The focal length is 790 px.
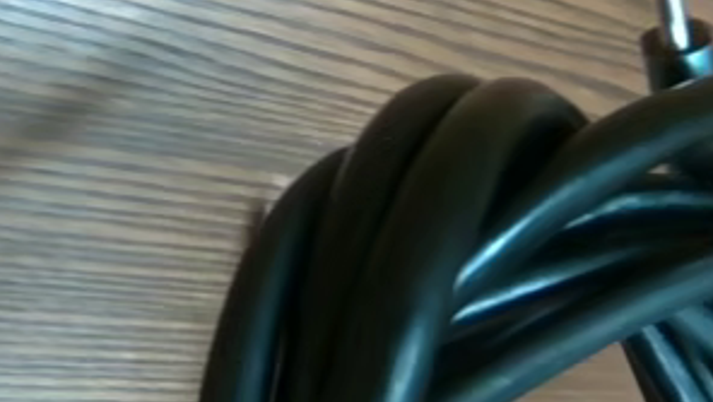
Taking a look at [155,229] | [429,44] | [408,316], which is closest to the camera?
[408,316]

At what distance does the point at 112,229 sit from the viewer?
191 mm

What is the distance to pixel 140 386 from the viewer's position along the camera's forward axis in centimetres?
20.3

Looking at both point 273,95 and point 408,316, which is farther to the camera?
point 273,95

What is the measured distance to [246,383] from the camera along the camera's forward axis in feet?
0.209

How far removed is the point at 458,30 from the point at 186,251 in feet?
0.339

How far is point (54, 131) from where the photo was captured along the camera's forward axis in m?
0.179

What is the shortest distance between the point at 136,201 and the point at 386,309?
145 millimetres

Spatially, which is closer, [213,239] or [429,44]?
[213,239]

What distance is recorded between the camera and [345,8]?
0.214 meters

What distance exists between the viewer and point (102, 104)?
0.184m

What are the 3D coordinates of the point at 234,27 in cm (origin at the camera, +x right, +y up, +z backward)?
(-3.2, 4.5, -19.8)

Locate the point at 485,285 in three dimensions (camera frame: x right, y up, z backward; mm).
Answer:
(10, -7, -66)

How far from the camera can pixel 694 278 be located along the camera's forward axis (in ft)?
0.241

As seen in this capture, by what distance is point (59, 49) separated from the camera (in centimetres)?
17.6

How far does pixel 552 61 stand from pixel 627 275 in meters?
0.195

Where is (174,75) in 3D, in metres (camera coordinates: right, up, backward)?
(-0.046, 0.032, -0.192)

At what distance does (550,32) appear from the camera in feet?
0.835

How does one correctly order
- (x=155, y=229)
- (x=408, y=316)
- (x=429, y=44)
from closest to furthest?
(x=408, y=316), (x=155, y=229), (x=429, y=44)

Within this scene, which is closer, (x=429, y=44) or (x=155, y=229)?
(x=155, y=229)

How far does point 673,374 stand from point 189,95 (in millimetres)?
138

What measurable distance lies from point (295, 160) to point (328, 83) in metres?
0.023
